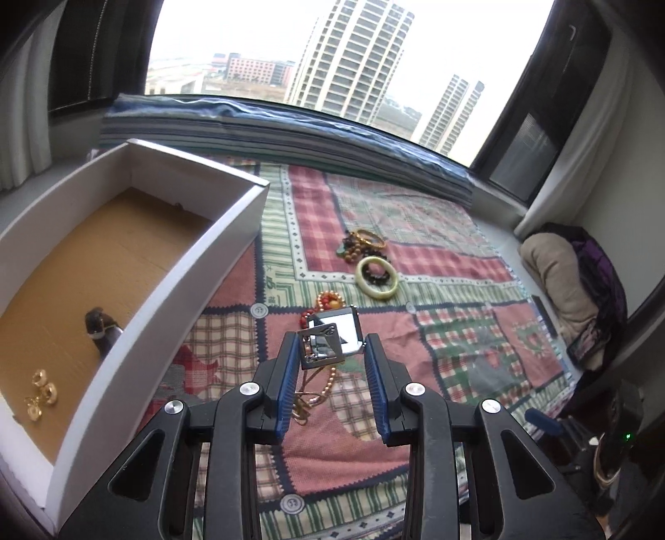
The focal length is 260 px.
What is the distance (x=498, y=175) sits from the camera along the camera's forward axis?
1.015 metres

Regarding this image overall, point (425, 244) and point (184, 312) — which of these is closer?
point (184, 312)

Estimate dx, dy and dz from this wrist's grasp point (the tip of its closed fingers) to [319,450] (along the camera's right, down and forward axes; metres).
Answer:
(-0.011, 0.150, 0.095)

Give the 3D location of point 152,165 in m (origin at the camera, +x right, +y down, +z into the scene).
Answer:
(-0.310, -0.193, 0.340)

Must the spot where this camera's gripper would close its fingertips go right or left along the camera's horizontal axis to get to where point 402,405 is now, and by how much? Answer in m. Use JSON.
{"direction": "right", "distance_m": 0.024}

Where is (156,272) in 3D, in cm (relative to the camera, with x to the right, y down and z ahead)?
(-24.0, -0.3, 29.5)

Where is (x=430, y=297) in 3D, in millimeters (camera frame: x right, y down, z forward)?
(188, 42, 454)

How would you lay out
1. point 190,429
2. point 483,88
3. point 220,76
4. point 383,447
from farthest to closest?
1. point 483,88
2. point 220,76
3. point 383,447
4. point 190,429

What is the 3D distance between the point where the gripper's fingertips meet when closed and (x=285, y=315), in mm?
210

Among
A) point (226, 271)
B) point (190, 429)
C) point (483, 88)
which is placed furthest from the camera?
point (483, 88)

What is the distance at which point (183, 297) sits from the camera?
220 millimetres

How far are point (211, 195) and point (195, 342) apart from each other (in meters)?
0.229

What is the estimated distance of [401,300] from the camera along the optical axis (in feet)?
1.374

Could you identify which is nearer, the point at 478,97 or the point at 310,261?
the point at 310,261

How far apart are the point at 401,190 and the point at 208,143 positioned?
547 mm

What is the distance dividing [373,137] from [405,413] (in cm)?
74.2

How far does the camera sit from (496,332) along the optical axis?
45.8 cm

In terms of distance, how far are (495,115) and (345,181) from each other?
31.50 inches

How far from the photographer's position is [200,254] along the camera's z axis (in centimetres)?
22.6

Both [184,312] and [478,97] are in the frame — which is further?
[478,97]

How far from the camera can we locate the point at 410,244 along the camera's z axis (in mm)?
552

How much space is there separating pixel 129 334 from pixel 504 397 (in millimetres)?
529

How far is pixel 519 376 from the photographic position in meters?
0.385

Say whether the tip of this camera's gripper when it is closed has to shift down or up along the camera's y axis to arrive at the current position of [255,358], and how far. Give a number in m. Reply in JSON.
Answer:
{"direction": "down", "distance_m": 0.061}

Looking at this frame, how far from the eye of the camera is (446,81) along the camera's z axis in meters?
0.652

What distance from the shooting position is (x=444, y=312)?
0.440 metres

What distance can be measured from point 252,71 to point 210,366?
2.488ft
